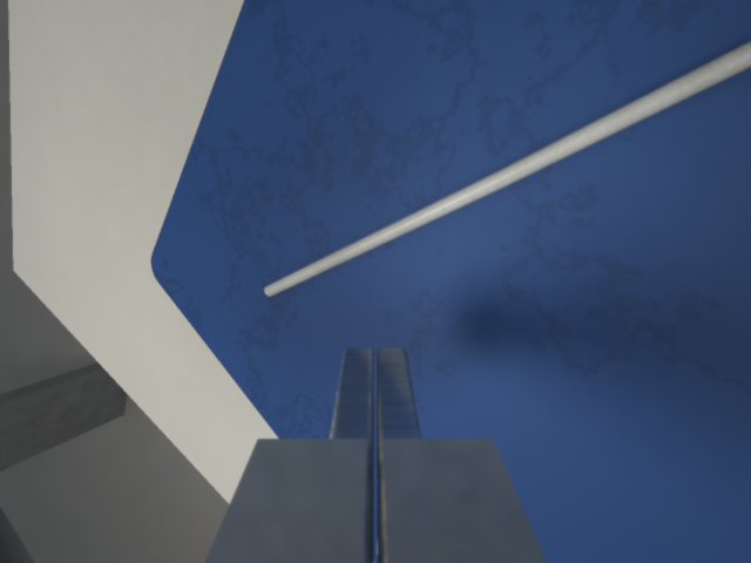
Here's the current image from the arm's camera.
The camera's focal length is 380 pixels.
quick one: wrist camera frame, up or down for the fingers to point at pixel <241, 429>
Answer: down
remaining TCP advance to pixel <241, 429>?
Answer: 86 millimeters
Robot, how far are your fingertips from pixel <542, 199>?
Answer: 70 millimeters
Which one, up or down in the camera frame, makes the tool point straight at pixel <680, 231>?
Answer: up
